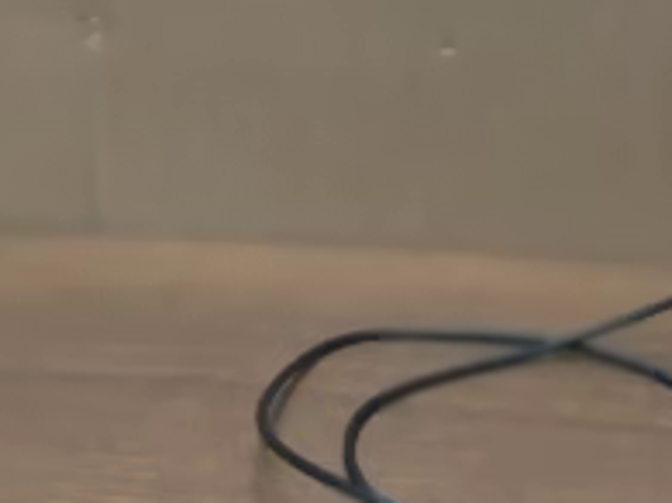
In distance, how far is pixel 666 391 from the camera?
50.2 cm

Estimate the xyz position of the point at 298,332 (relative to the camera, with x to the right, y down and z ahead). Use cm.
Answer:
(-1.9, 3.9, 54.1)

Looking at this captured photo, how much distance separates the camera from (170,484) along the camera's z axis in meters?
0.43

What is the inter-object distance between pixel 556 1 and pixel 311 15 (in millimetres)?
125

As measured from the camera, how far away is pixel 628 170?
0.61m

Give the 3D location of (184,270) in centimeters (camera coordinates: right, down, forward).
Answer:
(-8.3, 1.0, 60.4)

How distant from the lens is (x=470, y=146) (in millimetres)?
613

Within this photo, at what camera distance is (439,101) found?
0.60m

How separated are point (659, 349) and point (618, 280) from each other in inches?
2.89

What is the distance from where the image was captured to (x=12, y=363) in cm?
50.4

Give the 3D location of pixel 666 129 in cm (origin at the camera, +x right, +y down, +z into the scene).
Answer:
(17.3, -6.4, 60.2)

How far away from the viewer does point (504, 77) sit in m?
0.60

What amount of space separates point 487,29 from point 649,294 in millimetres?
162

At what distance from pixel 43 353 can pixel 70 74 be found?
17.5 cm

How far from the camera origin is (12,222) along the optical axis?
64.8 centimetres

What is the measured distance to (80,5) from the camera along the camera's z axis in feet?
1.96
